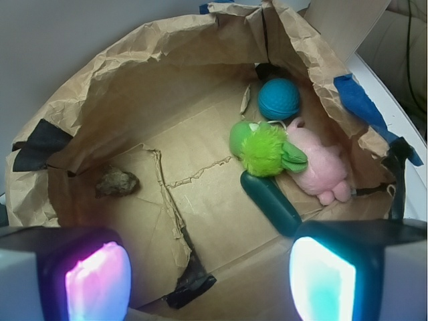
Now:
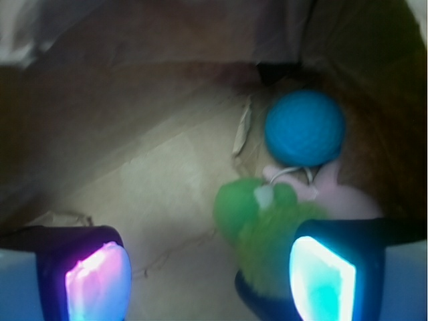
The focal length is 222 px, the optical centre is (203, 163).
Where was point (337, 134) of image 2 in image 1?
[293, 97]
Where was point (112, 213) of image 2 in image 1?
[172, 148]
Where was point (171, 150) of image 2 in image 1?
[206, 115]
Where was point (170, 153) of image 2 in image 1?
[205, 116]
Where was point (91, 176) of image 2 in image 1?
[161, 129]
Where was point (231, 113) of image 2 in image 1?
[240, 95]
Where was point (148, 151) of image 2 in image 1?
[193, 116]
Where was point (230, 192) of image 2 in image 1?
[237, 126]
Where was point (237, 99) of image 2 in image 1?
[243, 87]
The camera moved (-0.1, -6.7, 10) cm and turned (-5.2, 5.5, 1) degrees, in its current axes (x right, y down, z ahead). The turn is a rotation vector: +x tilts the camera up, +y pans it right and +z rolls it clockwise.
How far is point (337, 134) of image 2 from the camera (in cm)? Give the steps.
Match in image 1: (293, 97)
Lens distortion: small
With the camera's turn undone = (293, 97) rotated by (5.2, -5.5, -1) degrees = (270, 76)
Disparity in x = 270 - 337 = -67 px
Pixels from centre = 270 - 203 = 67 px
Depth = (focal length * move right - pixels from centre * move ahead) / disparity = (222 * (-0.1) - 67 * 10) / (-67) = (-22.2 - 670) / (-67) = -692.2 / (-67) = 10.3 cm
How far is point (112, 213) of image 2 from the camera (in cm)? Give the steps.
Match in image 1: (172, 148)
Lens distortion: small
With the camera's turn undone = (172, 148) rotated by (5.2, -5.5, -1) degrees = (149, 128)
Disparity in y = 128 - 213 = -85 px
Pixels from centre = 128 - 163 = -35 px
Depth = (focal length * move down - pixels from centre * move ahead) / disparity = (222 * (-6.7) - (-35) * 10) / (-85) = (-1487.4 - (-350)) / (-85) = -1137.4 / (-85) = 13.4 cm
